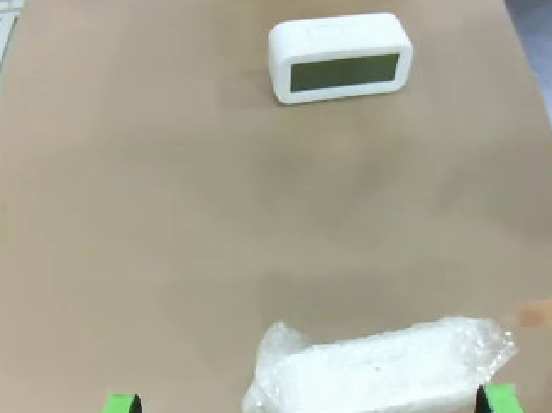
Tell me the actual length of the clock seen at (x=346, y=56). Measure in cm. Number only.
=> 13.8
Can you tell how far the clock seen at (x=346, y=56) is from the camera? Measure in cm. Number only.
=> 56.7
